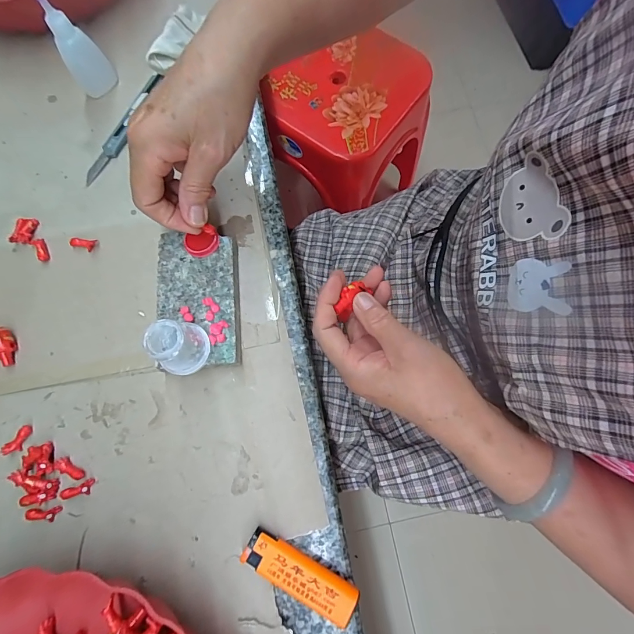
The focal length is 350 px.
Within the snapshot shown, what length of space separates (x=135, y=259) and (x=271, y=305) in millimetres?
125

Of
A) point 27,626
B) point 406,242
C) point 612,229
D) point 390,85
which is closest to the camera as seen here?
point 612,229

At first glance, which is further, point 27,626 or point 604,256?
point 27,626

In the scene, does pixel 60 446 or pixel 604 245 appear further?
pixel 60 446

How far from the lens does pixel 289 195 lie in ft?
3.789

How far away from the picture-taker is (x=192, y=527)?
0.249m

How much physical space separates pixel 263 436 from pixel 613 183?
0.835 feet

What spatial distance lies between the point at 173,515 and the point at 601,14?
1.321 feet

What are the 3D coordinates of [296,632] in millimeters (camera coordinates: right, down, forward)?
(-13, 212, 234)

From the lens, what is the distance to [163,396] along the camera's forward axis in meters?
0.272

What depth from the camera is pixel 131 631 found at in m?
0.218

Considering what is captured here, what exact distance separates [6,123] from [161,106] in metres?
0.260

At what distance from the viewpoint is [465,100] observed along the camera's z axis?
1272 millimetres

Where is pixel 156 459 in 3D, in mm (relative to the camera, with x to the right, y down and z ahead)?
(-120, 107, 260)

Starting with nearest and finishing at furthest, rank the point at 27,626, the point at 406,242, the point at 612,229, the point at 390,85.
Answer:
the point at 612,229
the point at 27,626
the point at 406,242
the point at 390,85

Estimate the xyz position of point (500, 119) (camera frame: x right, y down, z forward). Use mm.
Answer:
(704, -758, 1336)

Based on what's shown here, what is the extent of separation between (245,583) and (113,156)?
36.7cm

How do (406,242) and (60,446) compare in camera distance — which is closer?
(60,446)

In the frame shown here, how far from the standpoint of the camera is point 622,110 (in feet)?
0.498

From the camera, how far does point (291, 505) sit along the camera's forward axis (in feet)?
0.824

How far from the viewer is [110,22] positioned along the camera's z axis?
373mm

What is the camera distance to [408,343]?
0.743ft

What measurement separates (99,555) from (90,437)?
0.264ft
